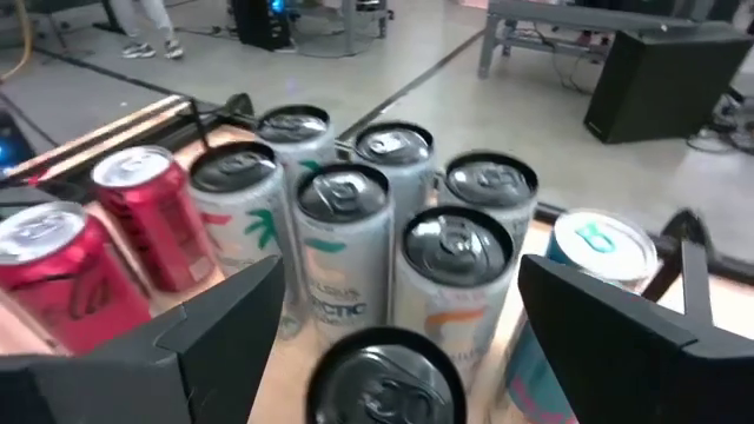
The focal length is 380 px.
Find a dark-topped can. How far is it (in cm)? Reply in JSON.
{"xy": [383, 379], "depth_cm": 13.3}
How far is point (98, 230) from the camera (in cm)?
25.3
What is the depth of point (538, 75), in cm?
293.3
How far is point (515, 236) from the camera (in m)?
0.197
